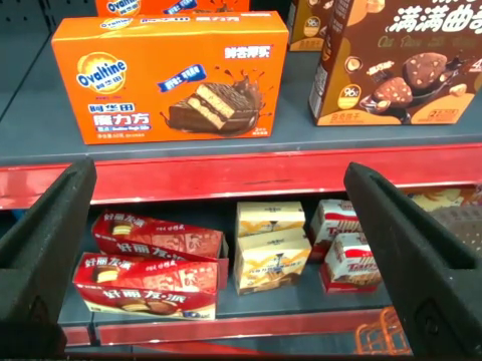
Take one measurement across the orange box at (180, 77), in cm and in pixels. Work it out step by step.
Real size ≈ 16.8 cm
Edges: (64, 81), (280, 74)
Apparent size = √((280 - 64)² + (81 - 74)²) = 216 px
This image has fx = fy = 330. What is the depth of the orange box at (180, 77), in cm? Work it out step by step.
Distance from the camera = focal length × real size / apparent size = 330 × 16.8 / 216 = 25.7 cm
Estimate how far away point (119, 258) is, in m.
0.575
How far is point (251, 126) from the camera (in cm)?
29.0
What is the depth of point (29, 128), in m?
0.324
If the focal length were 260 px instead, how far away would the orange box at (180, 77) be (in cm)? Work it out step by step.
Distance from the camera = focal length × real size / apparent size = 260 × 16.8 / 216 = 20.2 cm
